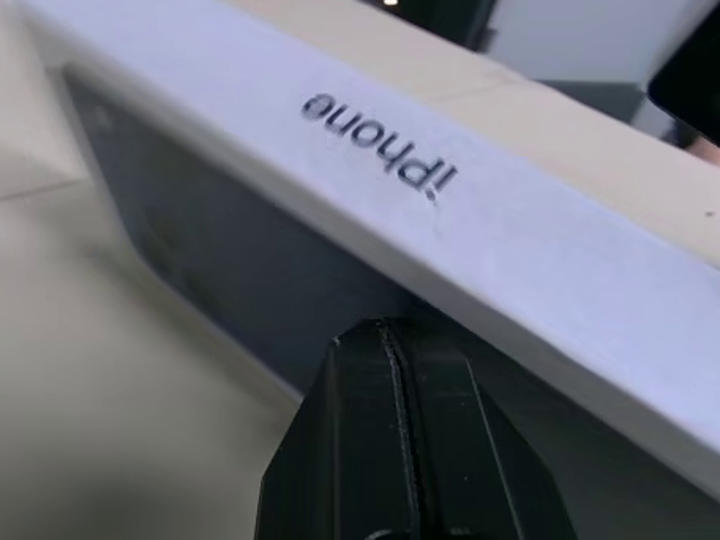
<question>I need to know which of pixel [572, 243] and pixel [518, 468] is farther from the camera.</question>
<answer>The farther one is pixel [572, 243].</answer>
<question>Need depth of the printed side wall near [452, 204] from the camera.</question>
<answer>I'd estimate 95 mm.</answer>
<question>Report the depth value at pixel [548, 349].</question>
<answer>I'd say 84 mm.</answer>
<question>For pixel [420, 150] and pixel [708, 433], whose distance to the camera is larger?</question>
<answer>Probably pixel [420, 150].</answer>
<question>Find the depth of pixel [507, 195].</question>
<answer>Maybe 97 mm.</answer>
<question>How far does the camera sit from pixel [591, 255]?</question>
<answer>Its depth is about 91 mm.</answer>
